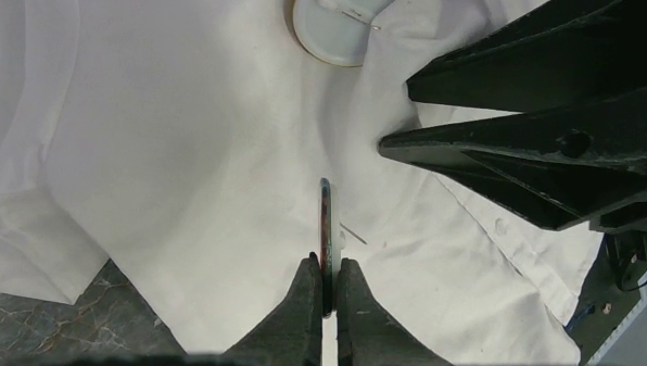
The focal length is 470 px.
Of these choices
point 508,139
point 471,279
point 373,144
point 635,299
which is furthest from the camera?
point 635,299

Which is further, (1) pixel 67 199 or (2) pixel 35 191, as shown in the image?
(2) pixel 35 191

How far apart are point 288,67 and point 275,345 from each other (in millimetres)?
123

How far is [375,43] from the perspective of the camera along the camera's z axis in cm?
16.3

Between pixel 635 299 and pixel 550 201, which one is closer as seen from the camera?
pixel 550 201

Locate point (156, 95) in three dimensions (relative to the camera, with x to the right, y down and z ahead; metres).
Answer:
(-0.058, -0.031, 0.168)

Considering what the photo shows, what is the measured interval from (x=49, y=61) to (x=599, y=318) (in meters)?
0.484

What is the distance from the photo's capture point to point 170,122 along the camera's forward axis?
0.173m

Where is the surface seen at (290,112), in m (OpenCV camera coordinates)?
(-0.013, -0.028, 0.193)

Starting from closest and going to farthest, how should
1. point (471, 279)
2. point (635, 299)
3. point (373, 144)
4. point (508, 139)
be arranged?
point (508, 139) < point (373, 144) < point (471, 279) < point (635, 299)

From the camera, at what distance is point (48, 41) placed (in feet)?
0.570

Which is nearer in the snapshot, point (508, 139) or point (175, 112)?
point (508, 139)

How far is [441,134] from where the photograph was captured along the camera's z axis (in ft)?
0.555

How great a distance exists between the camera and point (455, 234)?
0.332 metres

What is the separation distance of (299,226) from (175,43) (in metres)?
0.121

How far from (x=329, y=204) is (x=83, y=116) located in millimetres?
95

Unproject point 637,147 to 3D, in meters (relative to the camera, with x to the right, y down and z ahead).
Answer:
(0.080, -0.009, 0.117)

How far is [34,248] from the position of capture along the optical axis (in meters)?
0.209

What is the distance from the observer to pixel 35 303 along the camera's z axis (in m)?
0.211

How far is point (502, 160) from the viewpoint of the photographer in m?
0.171

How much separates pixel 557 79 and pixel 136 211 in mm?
164

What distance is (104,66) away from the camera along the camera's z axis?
0.165m

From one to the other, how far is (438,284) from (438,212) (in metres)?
0.051
